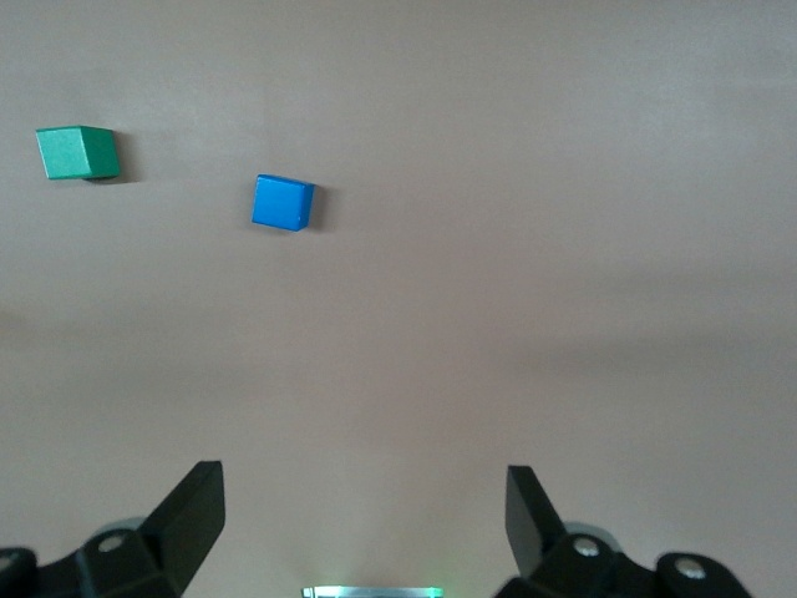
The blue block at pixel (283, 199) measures 5.8 cm across.
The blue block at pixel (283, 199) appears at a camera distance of 49.2 cm.
